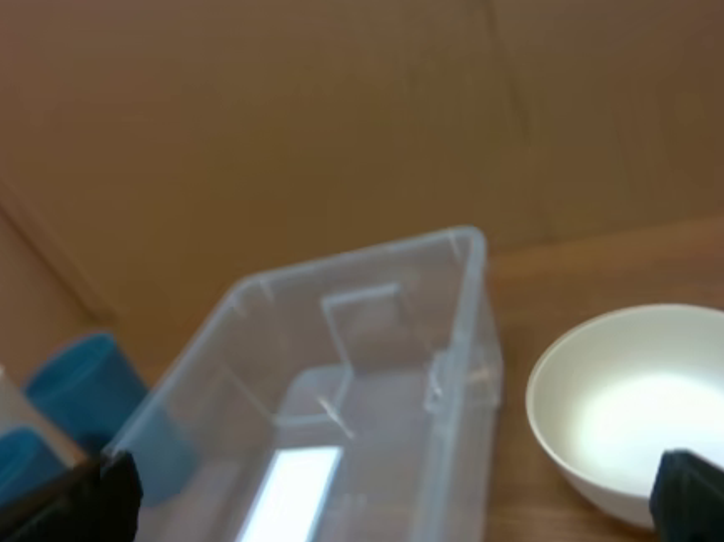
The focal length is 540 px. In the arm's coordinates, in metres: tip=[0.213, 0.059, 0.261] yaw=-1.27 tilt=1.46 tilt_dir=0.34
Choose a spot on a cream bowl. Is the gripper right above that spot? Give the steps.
Cream bowl: pixel (666, 377)
Spot straight below the gripper: below the image
Offset right in the image ≈ 0.127 m
Offset up in the image ≈ 0.256 m
Image right, in the arm's axes = (cos(yaw), sin(yaw)) = (cos(-1.27), sin(-1.27)) = (0.296, -0.955)
Image up, in the arm's axes = (-sin(yaw), cos(yaw)) = (0.955, 0.296)
Move = offset right × image right + offset up × image up = 0.127 × (0.296, -0.955) + 0.256 × (0.955, 0.296) = (0.282, -0.046) m
Goal = tip + move = (0.213, 0.059) + (0.282, -0.046) = (0.495, 0.013) m
Length of the move = √(0.282² + (-0.046)²) = 0.286 m
Lined up (within 0.02 m)? 0.286 ≥ 0.02, so no
